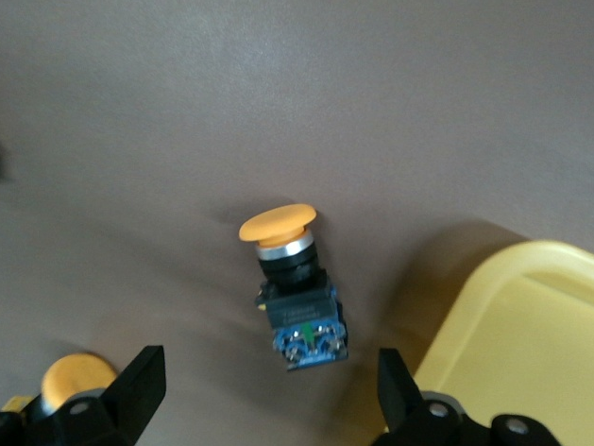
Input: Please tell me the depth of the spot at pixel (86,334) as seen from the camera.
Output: It's about 21.9 cm away.
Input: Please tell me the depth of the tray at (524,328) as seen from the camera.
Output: It's about 20.0 cm away.
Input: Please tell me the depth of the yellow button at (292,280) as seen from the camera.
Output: It's about 17.2 cm away.
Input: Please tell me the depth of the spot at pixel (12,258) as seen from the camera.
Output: It's about 21.3 cm away.
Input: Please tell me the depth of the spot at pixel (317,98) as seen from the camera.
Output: It's about 18.6 cm away.
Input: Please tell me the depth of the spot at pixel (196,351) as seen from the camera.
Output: It's about 21.7 cm away.
